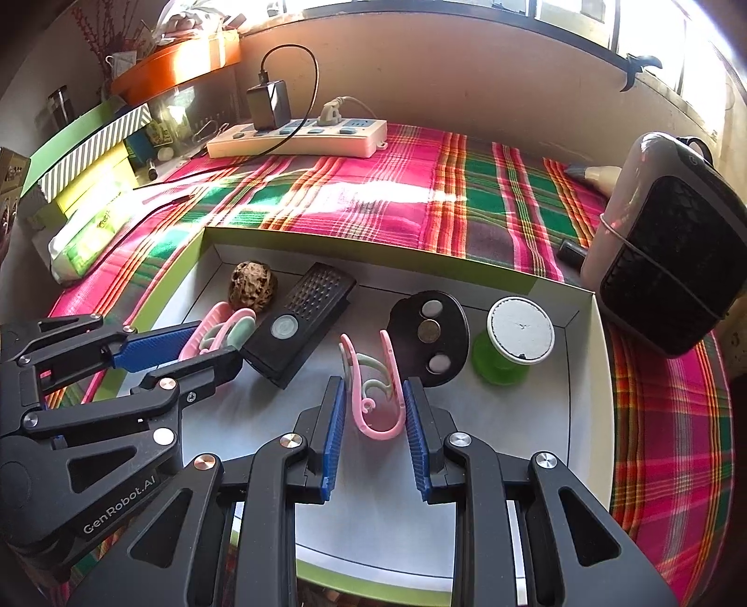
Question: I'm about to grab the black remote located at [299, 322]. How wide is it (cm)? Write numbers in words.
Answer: Three centimetres

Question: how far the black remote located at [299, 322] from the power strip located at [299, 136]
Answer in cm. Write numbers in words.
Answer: Twenty-seven centimetres

